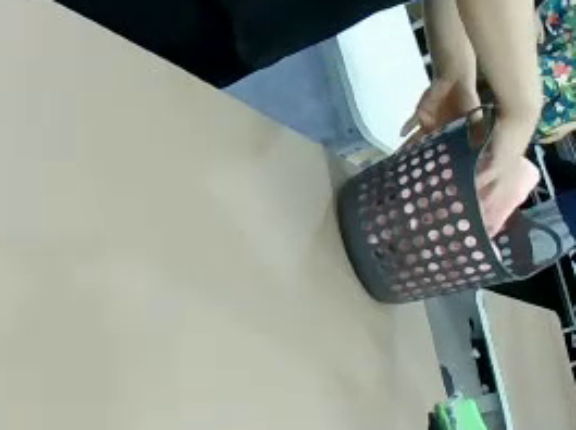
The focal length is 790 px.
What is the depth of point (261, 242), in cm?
85.4
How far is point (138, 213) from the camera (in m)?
0.68
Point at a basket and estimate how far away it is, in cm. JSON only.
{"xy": [416, 237], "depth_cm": 98.4}
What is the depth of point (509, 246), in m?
1.03
